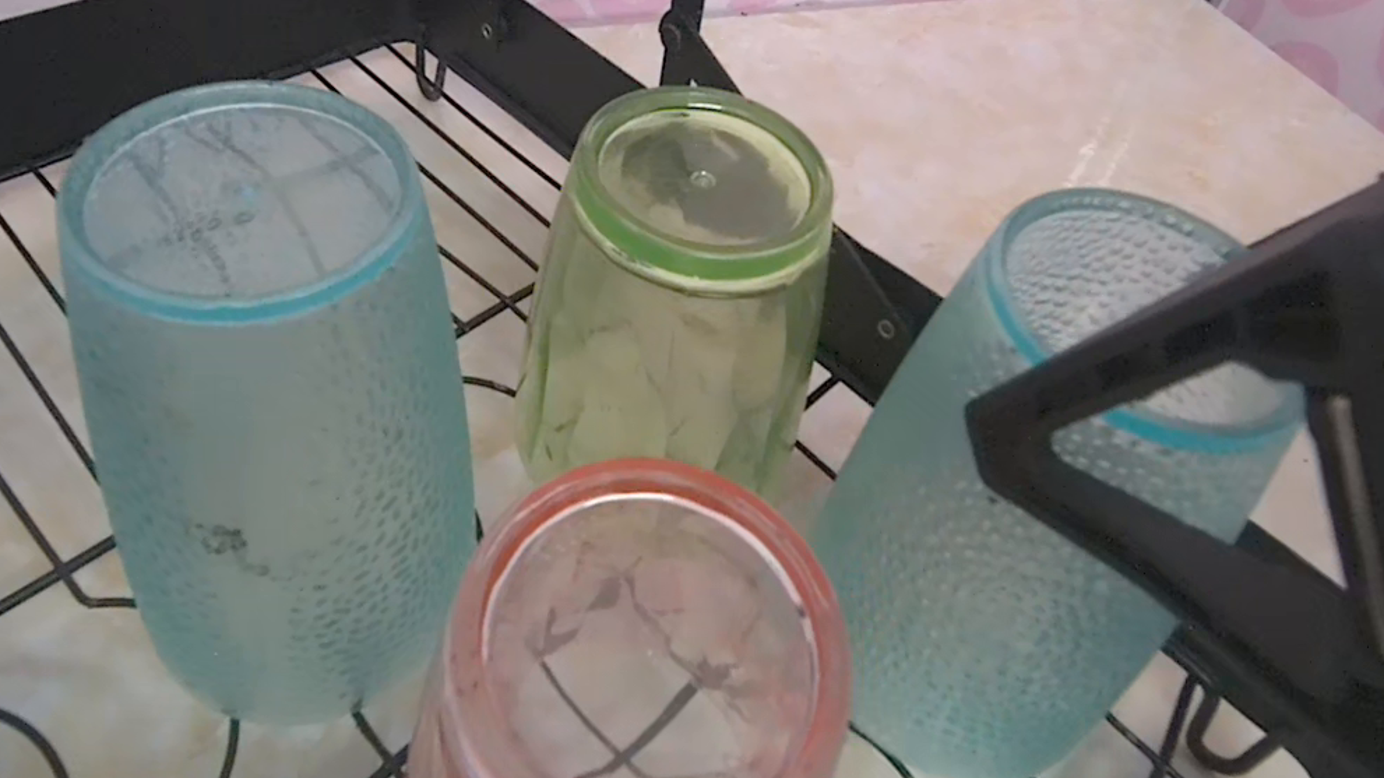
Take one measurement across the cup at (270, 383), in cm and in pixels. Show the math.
True span ≈ 13.0 cm
Edge pixels: (219, 85), (328, 716)
Apparent span = √((328 − 219)² + (716 − 85)²) = 640 px
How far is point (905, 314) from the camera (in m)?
0.277
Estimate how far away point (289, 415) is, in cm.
15.5
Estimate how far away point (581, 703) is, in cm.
13.9
